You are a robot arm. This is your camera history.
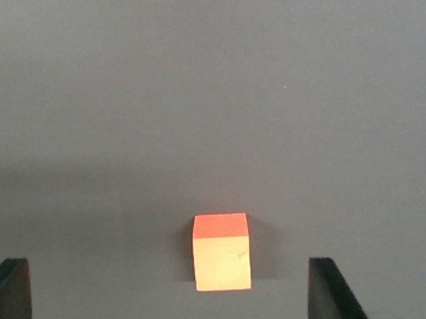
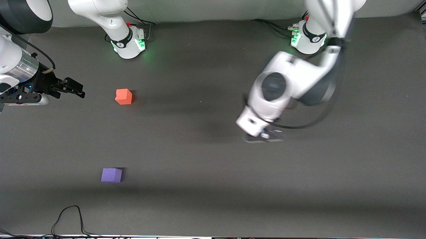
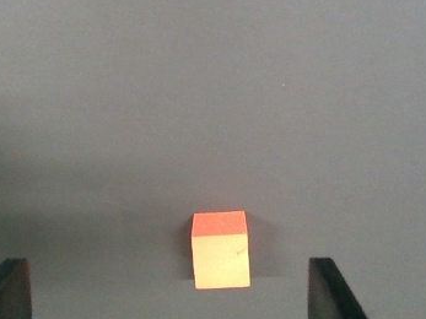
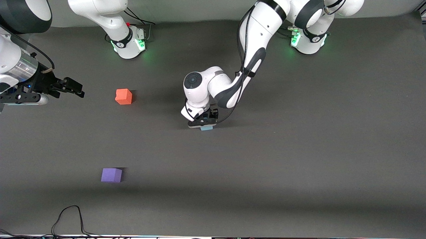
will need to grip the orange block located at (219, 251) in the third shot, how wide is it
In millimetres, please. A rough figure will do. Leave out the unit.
61
